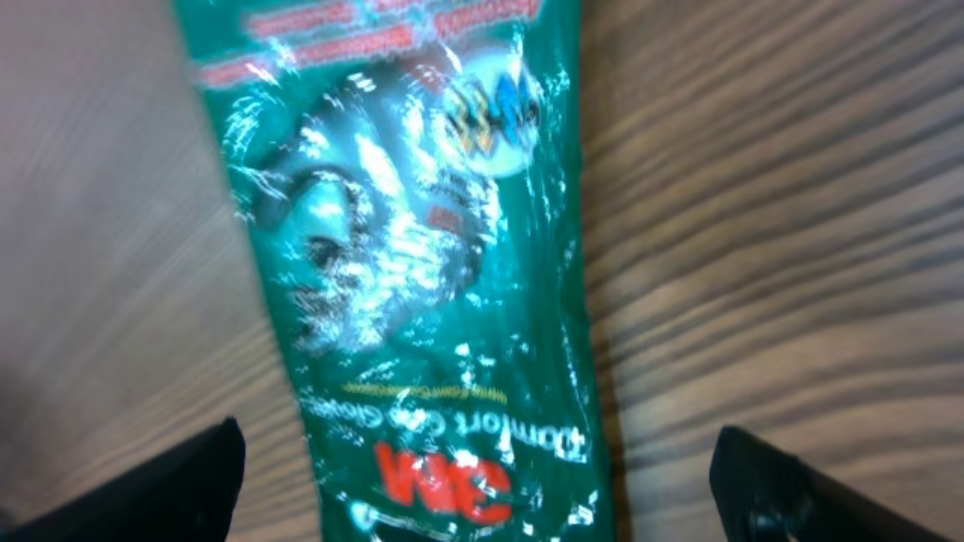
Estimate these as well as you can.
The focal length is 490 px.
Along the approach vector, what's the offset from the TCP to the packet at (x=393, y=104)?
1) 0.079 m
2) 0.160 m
1) 0.079 m
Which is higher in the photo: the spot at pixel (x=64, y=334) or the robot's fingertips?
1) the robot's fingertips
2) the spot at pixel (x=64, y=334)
2) the spot at pixel (x=64, y=334)
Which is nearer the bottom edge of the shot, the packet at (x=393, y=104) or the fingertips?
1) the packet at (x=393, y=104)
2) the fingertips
2) the fingertips
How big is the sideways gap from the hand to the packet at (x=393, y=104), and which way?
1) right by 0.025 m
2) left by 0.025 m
2) left by 0.025 m
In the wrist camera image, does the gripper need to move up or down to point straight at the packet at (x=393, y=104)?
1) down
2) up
2) up
